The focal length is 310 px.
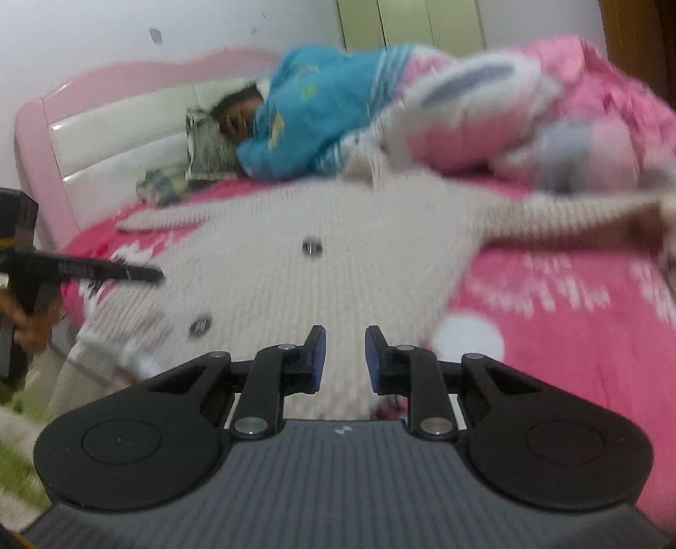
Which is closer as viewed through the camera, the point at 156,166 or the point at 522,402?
the point at 522,402

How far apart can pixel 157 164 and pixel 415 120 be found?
93.5cm

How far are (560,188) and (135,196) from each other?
123.6 cm

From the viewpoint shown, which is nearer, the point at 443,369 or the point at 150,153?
the point at 443,369

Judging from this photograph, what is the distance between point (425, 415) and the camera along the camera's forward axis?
64 mm

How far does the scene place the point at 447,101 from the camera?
21.52 inches

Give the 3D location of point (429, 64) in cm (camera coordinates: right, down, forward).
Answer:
(23.7, -59.5, 71.8)

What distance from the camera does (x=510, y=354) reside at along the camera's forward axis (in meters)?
0.251

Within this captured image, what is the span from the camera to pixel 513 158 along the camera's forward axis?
54.8cm

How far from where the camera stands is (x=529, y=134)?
534 mm

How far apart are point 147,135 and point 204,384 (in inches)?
49.46

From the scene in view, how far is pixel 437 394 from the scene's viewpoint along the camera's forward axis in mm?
72

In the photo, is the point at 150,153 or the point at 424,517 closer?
the point at 424,517

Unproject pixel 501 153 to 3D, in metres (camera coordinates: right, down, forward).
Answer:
(0.319, -0.252, 0.554)

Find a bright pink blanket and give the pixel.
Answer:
[571,321]

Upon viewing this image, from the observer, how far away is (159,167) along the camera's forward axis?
982 mm

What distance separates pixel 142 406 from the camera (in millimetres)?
57
